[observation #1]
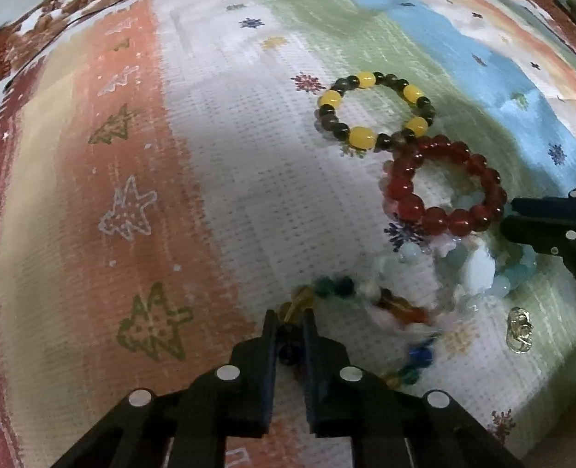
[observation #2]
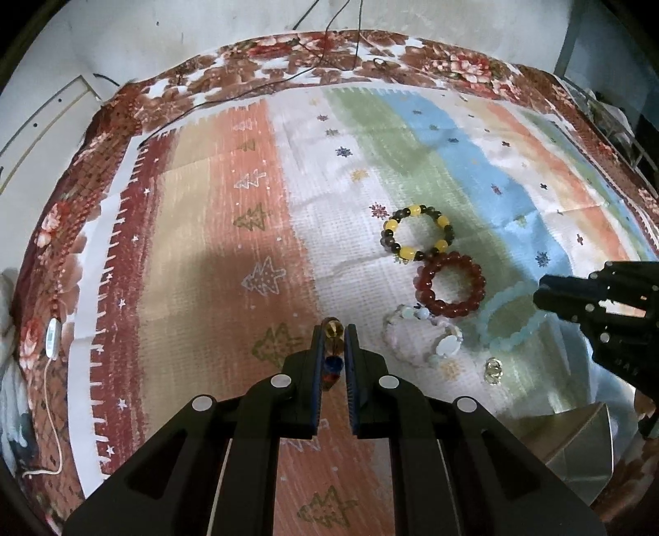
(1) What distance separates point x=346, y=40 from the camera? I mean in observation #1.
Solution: 197 mm
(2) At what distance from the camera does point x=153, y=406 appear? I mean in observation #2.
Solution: 156 mm
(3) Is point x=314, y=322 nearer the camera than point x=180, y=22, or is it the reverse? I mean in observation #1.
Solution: Point x=314, y=322
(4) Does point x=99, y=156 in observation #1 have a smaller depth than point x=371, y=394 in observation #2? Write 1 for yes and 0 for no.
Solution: 0
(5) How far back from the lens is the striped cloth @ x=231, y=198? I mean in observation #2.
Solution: 272 mm
